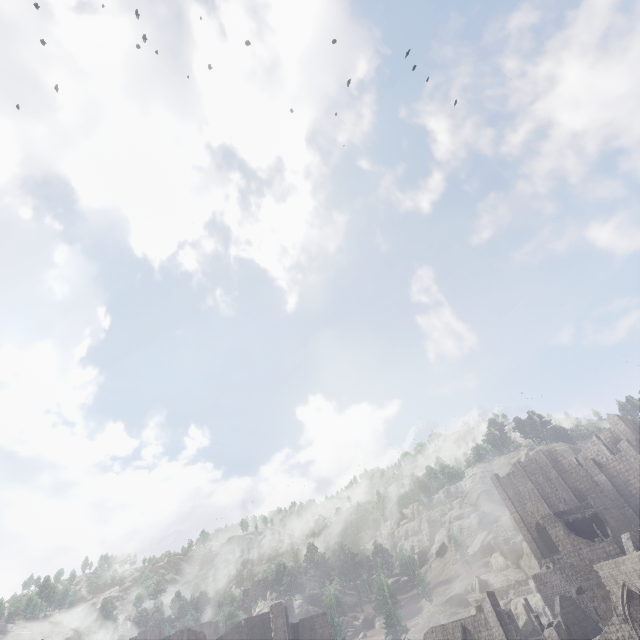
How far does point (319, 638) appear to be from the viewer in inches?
1754

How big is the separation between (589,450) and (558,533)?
830 inches

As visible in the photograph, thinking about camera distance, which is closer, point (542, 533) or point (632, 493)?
point (632, 493)

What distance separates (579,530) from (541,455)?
10283mm

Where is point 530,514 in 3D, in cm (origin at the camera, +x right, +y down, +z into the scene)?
(3217, 2973, 4891)

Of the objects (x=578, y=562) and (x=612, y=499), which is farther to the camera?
(x=612, y=499)

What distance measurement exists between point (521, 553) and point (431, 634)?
4043 cm

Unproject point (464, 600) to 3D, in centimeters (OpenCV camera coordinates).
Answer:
(3082, 5983, 6825)

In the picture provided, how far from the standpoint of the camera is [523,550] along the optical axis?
65.7m

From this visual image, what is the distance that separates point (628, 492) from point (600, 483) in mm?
2711

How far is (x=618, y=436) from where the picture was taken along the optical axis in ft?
160

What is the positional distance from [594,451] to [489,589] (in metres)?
38.1

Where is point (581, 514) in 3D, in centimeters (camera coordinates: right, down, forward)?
(2996, 2228, 3666)

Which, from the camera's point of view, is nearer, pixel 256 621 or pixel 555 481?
pixel 256 621

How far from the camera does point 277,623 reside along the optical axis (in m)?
39.1

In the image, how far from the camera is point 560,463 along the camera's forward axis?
46.8 metres

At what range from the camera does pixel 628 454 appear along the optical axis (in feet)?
132

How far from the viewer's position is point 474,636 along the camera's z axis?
3397 centimetres

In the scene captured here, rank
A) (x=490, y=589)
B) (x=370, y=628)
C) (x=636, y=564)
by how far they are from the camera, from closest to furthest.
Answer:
1. (x=636, y=564)
2. (x=490, y=589)
3. (x=370, y=628)

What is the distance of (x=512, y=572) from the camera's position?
64.9 m

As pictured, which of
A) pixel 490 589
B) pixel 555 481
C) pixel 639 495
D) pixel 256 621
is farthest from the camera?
pixel 490 589

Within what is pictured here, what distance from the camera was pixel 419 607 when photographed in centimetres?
7819

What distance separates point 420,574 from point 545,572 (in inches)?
1665
